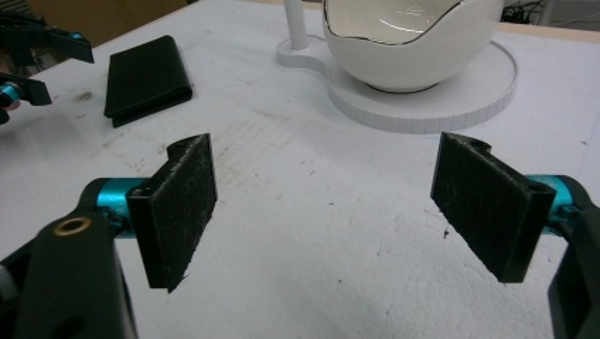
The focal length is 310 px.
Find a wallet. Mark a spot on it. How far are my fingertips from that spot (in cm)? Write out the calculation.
Where the fingertips would meet: at (323, 187), depth ≈ 11.2 cm
Wallet: at (145, 74), depth ≈ 37.6 cm
Ahead = object depth - fingertip depth = 37.6 - 11.2 = 26.4 cm
Right of the fingertips ≈ -19.9 cm
Down from the fingertips ≈ -12.4 cm
Distance = √(ahead² + right² + down²) = √(26.4² + (-19.9)² + (-12.4)²) = 35.3 cm
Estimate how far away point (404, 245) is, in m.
0.178
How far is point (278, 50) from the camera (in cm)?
37.0
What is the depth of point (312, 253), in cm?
18.5
